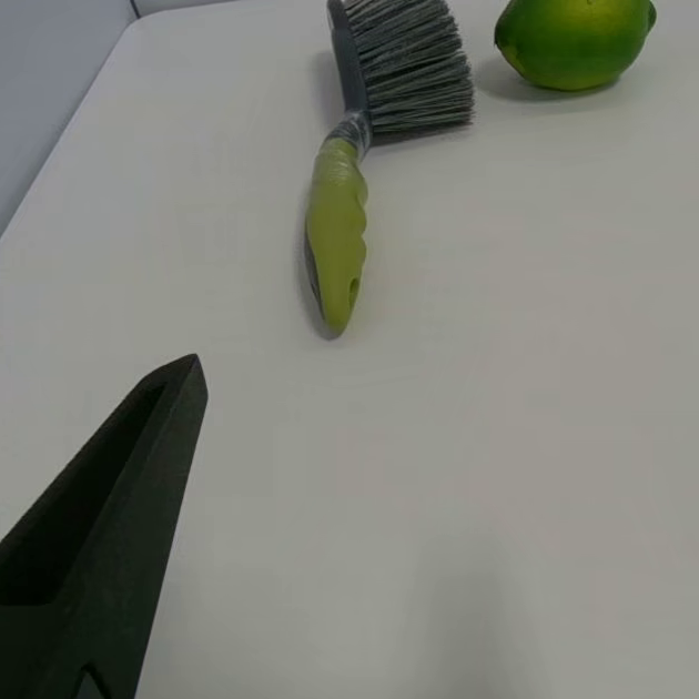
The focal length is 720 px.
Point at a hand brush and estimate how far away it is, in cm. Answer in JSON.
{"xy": [405, 76], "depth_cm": 40.5}
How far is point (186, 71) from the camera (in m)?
0.525
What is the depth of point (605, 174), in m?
0.379
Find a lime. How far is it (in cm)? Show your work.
Location: (568, 40)
Endpoints: (496, 45), (642, 45)
Span in the image = 642 - 496 = 146 px
Actual span: about 8.2 cm
Depth = focal length * actual span / span in the image = 720 * 8.2 / 146 = 40.4 cm
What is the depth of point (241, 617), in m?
0.246
